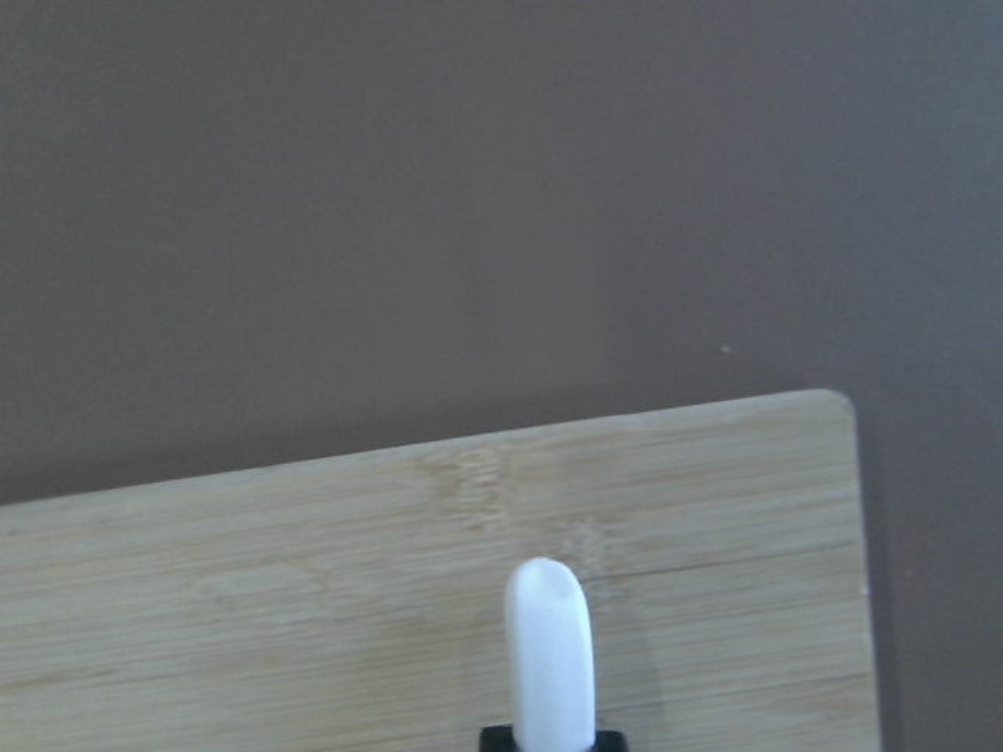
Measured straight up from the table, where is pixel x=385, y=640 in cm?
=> Around 1.6 centimetres
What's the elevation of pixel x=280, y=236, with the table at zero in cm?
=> Around 0.0 centimetres
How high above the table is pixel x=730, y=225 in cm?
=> Around 0.0 centimetres
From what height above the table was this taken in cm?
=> Around 17.9 centimetres
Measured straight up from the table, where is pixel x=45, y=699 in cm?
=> Around 1.7 centimetres
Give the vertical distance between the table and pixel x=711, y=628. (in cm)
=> Around 1.6 centimetres
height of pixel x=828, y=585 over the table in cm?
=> Around 1.6 centimetres
